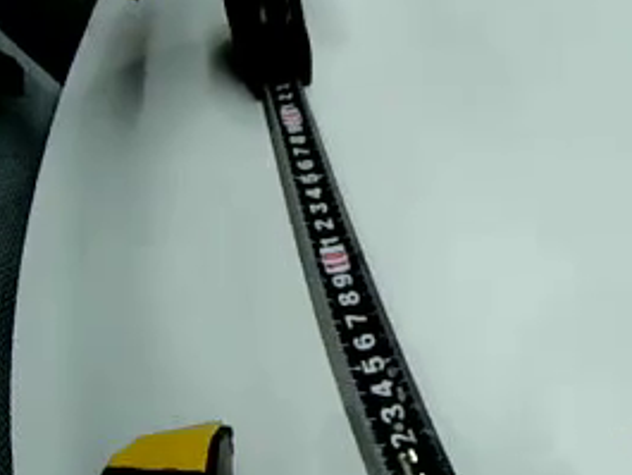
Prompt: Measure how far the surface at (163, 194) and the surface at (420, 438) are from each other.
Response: 18.6 cm

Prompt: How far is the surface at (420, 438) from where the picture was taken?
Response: 15.9 cm

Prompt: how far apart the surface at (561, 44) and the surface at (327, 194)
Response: 18.9 cm

